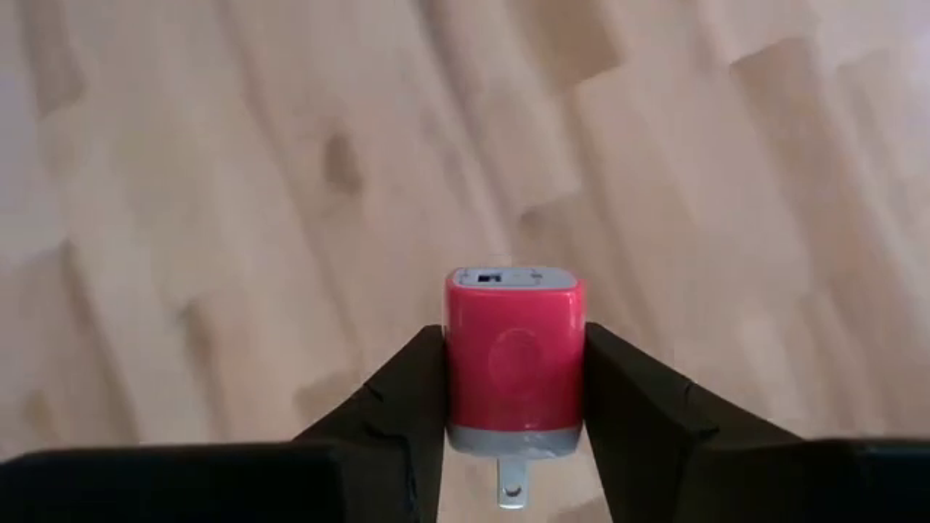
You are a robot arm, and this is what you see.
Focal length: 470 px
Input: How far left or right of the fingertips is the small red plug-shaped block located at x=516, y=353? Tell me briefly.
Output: Close to 0.3 centimeters to the left.
